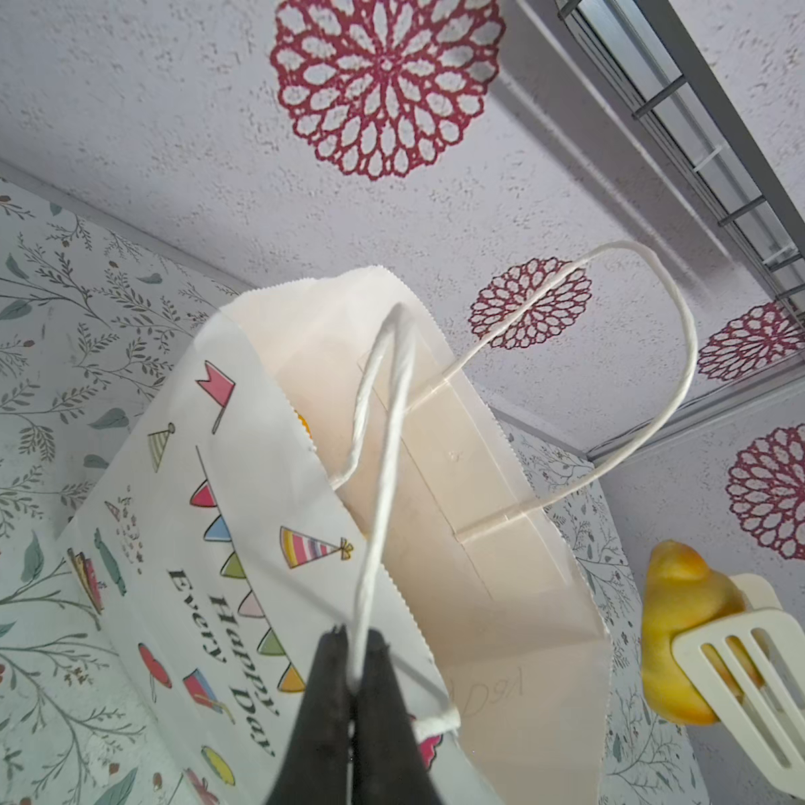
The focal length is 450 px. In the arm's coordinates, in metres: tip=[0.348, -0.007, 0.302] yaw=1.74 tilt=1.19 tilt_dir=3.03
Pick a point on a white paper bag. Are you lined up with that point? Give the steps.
White paper bag: pixel (225, 557)
Where the gripper would land if lowered vertically: (86, 726)
Error right in the image ≈ -0.002 m
Error up in the image ≈ 0.042 m
Image right, in the arm's axes = (cos(yaw), sin(yaw)) = (cos(1.74), sin(1.74)) = (-0.168, 0.986)
Image up, in the arm's axes = (-sin(yaw), cos(yaw)) = (-0.986, -0.168)
Move = error right × image right + error up × image up = -0.002 × (-0.168, 0.986) + 0.042 × (-0.986, -0.168) = (-0.041, -0.009) m
Target = tip + move = (0.348, -0.007) + (-0.041, -0.009) = (0.307, -0.016) m
Distance to move = √((-0.041)² + (-0.009)²) = 0.042 m
Lined up (within 0.02 m)? 0.042 ≥ 0.02, so no
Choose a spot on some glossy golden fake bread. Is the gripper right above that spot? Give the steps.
Glossy golden fake bread: pixel (679, 628)
Where the gripper would land if lowered vertically: (86, 726)
Error right in the image ≈ 0.230 m
Error up in the image ≈ 0.033 m
Image right, in the arm's axes = (cos(yaw), sin(yaw)) = (cos(1.74), sin(1.74)) = (-0.168, 0.986)
Image up, in the arm's axes = (-sin(yaw), cos(yaw)) = (-0.986, -0.168)
Move = error right × image right + error up × image up = 0.230 × (-0.168, 0.986) + 0.033 × (-0.986, -0.168) = (-0.071, 0.221) m
Target = tip + move = (0.348, -0.007) + (-0.071, 0.221) = (0.277, 0.214) m
Distance to move = √((-0.071)² + 0.221²) = 0.232 m
Lined up (within 0.02 m)? 0.232 ≥ 0.02, so no
